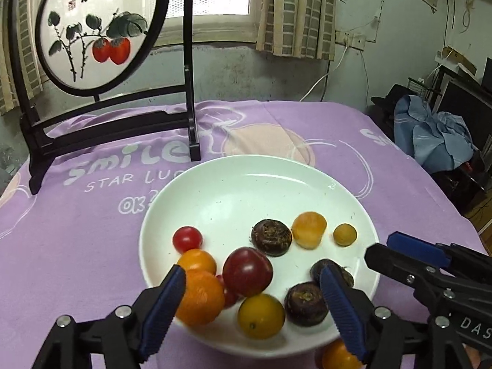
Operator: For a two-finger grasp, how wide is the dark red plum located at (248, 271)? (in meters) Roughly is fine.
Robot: 0.04 m
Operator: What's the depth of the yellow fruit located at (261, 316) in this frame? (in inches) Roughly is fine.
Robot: 6 in
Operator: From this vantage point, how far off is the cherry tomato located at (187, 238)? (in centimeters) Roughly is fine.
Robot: 21 cm
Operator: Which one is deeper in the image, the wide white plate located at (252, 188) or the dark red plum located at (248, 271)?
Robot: the wide white plate
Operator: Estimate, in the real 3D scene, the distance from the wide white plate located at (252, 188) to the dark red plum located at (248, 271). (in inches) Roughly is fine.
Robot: 6 in
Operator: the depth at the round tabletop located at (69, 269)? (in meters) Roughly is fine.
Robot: 0.19 m
